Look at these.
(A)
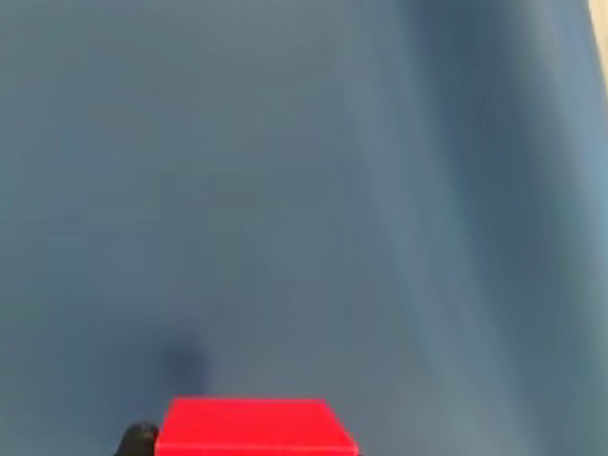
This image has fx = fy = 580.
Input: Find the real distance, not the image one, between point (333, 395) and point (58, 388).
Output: About 8.5 centimeters, straight-line.
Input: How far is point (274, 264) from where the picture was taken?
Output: It's 18.5 centimeters away.
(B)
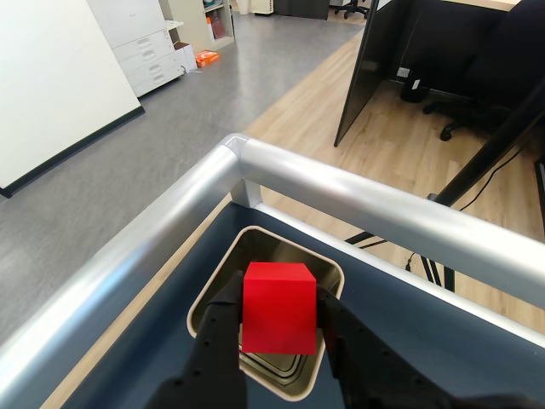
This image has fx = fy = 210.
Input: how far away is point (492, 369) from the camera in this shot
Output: It's about 18.3 centimeters away.
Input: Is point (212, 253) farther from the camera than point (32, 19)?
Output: no
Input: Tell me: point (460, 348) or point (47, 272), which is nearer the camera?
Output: Point (460, 348), I think.
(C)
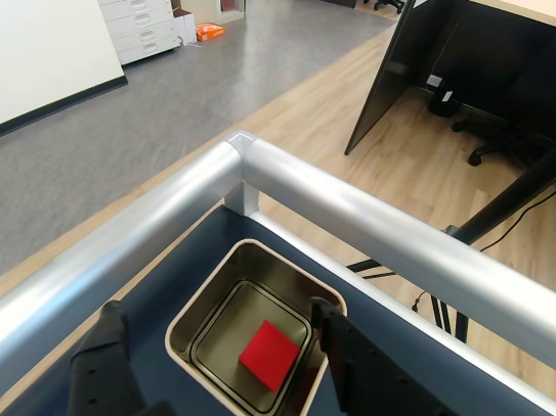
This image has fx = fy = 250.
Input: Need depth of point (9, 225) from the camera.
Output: It's 87.1 centimeters away.
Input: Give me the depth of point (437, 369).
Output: Close to 21.2 centimeters.
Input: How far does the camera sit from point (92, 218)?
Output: Estimated at 93.1 centimeters.
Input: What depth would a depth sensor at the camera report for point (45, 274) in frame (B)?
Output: 91.1 centimeters or so.
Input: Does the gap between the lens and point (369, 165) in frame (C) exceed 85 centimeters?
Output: yes
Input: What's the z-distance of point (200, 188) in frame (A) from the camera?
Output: Looks like 17.9 centimeters.
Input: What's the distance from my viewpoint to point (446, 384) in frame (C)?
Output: I'd estimate 20.8 centimeters.
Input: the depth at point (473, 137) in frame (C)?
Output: That's 145.6 centimeters.
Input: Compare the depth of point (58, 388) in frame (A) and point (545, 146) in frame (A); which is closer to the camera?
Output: Point (58, 388) in frame (A) is closest.
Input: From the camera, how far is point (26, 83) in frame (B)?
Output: That's 101.7 centimeters.
